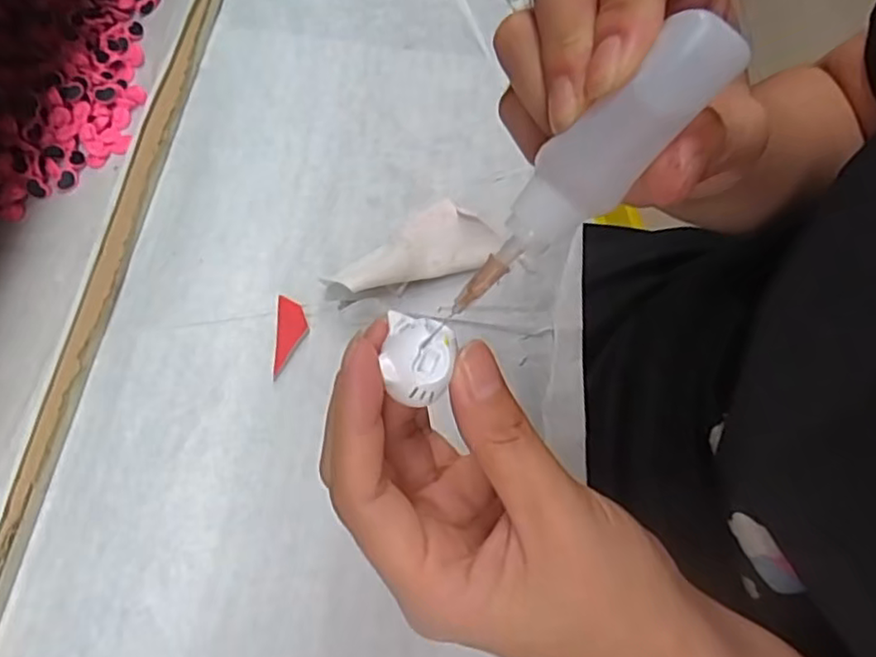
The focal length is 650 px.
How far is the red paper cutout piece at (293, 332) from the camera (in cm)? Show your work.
Endpoints: (280, 295), (275, 379)
Actual span ≈ 4.0 cm
Span in pixels = sqrt((280 - 275)^2 + (379 - 295)^2) = 84 px
Depth = focal length * actual span / span in pixels = 650 * 4.0 / 84 = 31.0 cm
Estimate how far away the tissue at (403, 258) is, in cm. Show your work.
Endpoints: (324, 280), (501, 237)
Actual span ≈ 9.1 cm
Span in pixels = sqrt((501 - 324)^2 + (280 - 237)^2) = 182 px
Depth = focal length * actual span / span in pixels = 650 * 9.1 / 182 = 32.5 cm
